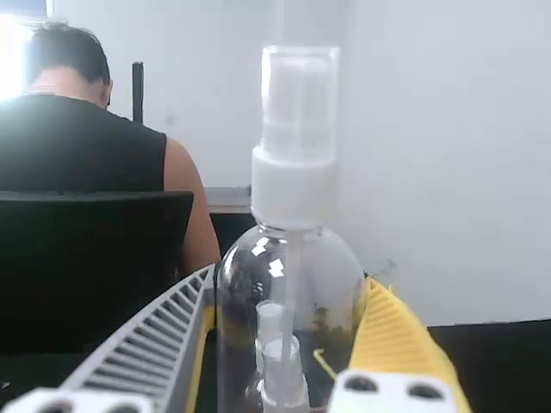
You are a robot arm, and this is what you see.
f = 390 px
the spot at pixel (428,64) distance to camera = 1.058 m
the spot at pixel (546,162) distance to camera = 0.742 m
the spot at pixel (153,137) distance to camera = 0.673 m
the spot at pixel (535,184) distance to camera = 0.766 m
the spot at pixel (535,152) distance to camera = 0.763 m
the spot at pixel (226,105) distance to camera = 1.840 m
